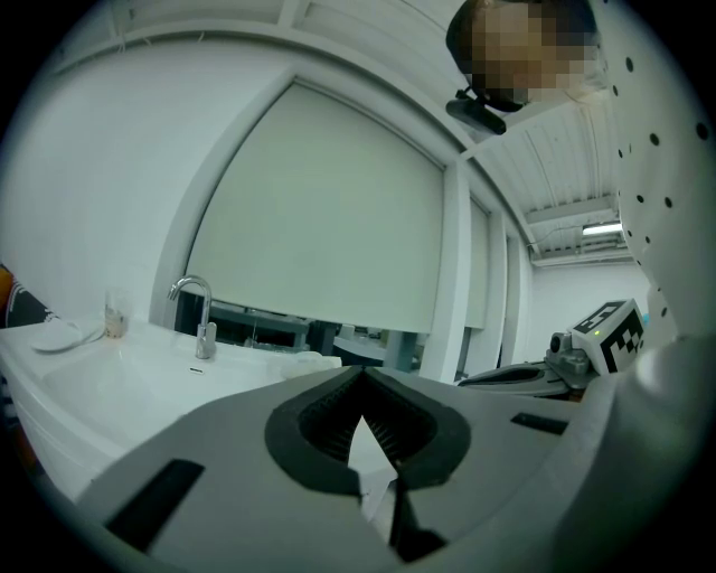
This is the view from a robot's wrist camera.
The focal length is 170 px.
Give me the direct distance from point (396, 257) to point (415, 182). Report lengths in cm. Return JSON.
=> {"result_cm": 68.9}
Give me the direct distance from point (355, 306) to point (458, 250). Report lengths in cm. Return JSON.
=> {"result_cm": 91.5}
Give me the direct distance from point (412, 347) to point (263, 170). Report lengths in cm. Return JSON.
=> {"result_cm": 177.4}
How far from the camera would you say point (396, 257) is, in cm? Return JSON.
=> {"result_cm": 107.9}
